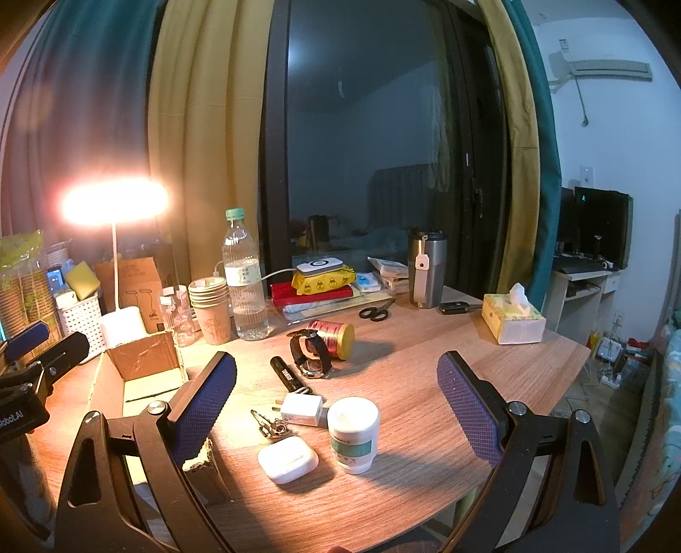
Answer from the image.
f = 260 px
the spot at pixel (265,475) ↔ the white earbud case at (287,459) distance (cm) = 3.6
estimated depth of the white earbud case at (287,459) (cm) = 19.1
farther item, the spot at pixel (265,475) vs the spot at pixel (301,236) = spot at pixel (301,236)
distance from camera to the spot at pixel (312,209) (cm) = 73.5
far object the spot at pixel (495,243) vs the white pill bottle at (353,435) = spot at pixel (495,243)
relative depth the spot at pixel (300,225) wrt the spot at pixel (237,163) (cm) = 22.2
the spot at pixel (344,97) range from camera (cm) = 70.4
